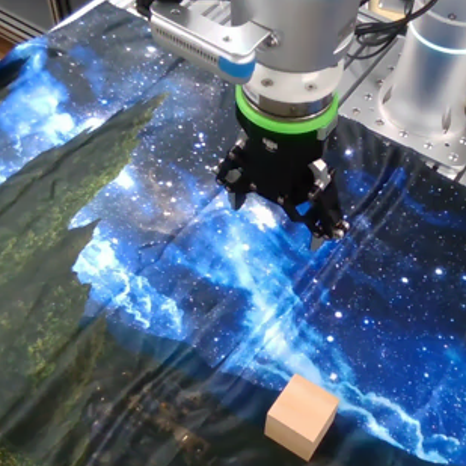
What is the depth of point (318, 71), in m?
0.527
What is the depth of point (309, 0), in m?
0.482
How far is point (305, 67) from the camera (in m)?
0.518
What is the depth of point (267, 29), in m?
0.494
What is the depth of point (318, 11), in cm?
48.7
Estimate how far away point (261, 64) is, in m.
0.521
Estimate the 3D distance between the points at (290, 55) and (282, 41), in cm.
1.3
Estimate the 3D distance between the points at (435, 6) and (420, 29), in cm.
5.1
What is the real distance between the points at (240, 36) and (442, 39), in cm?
55.8
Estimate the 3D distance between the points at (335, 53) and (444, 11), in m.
0.512
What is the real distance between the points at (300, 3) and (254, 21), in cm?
3.9
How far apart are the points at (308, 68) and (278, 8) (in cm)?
5.5
